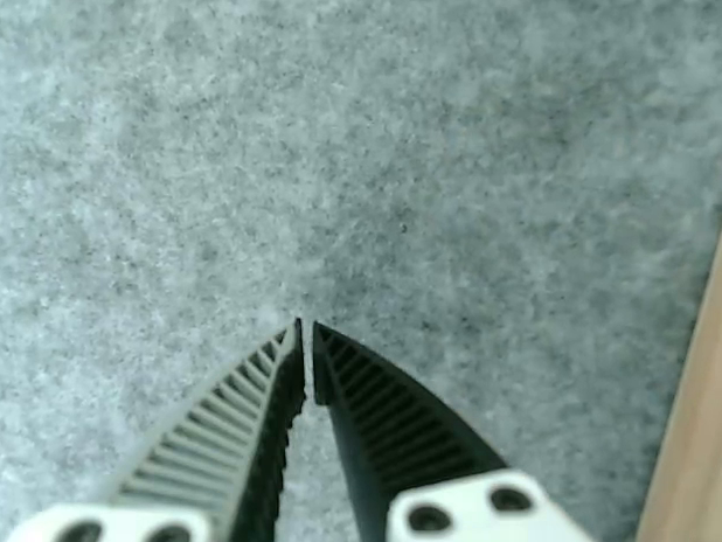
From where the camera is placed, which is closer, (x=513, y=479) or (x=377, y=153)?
(x=513, y=479)

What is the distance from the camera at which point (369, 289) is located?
0.14 m

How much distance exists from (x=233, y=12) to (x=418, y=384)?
0.11 meters

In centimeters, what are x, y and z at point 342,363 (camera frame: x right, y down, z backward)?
(-0.4, 2.0, -11.4)

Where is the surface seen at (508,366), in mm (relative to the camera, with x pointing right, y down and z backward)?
(40, 26, -145)

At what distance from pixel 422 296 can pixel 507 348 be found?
2.7 cm

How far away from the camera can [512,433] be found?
146mm

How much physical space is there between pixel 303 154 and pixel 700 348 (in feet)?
0.38

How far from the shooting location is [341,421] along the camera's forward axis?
100 mm

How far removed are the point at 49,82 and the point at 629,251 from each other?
0.16 meters

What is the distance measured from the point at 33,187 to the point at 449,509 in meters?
0.14

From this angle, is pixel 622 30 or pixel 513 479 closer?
pixel 513 479

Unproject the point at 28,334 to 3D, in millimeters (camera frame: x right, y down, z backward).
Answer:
(-95, 18, -150)

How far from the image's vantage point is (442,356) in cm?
14.5

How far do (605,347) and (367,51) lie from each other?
10.1 centimetres

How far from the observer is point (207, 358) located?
0.15 m

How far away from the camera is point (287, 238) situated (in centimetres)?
14.4

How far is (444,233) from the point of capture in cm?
14.2

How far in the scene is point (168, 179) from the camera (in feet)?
0.47

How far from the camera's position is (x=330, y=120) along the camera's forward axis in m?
0.14
